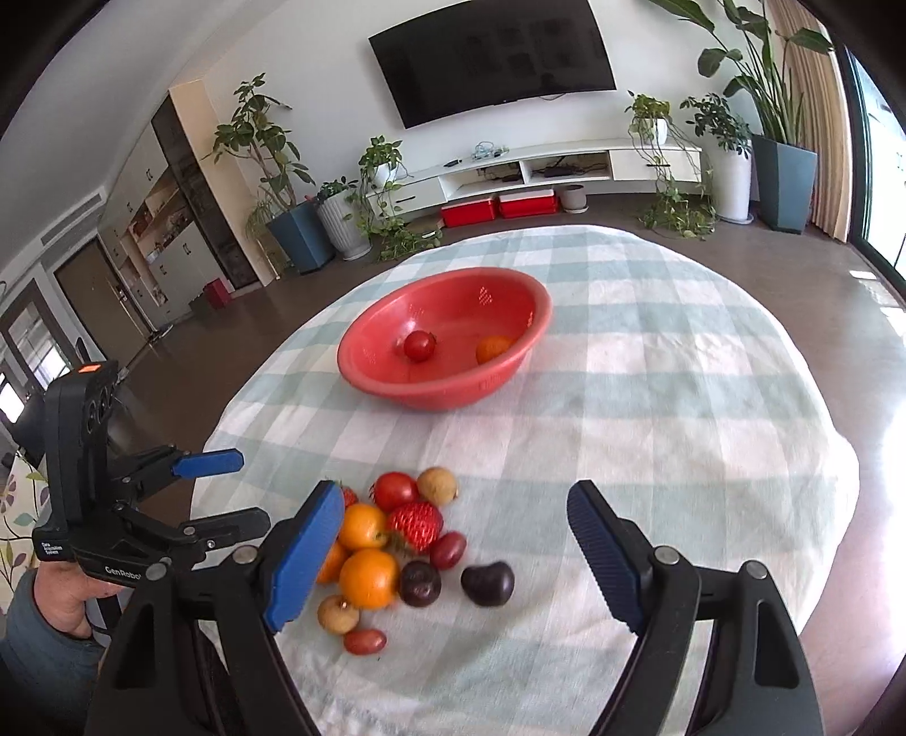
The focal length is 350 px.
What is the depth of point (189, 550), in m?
0.12
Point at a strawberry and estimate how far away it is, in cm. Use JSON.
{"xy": [417, 522], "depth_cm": 20.0}
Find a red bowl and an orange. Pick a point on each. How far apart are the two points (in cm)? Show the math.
Red bowl: at (467, 305), depth ≈ 37.0 cm
Orange: at (369, 576), depth ≈ 17.8 cm
Difference in the image plane ≈ 21.2 cm
Depth difference = 37.0 - 17.8 = 19.2 cm
Straight-line distance = √(difference in the image plane² + depth difference²) = √(21.2² + 19.2²) = 28.6 cm
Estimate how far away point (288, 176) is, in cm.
208.0
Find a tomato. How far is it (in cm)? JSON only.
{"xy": [419, 346], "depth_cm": 34.1}
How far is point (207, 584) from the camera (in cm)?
6.0
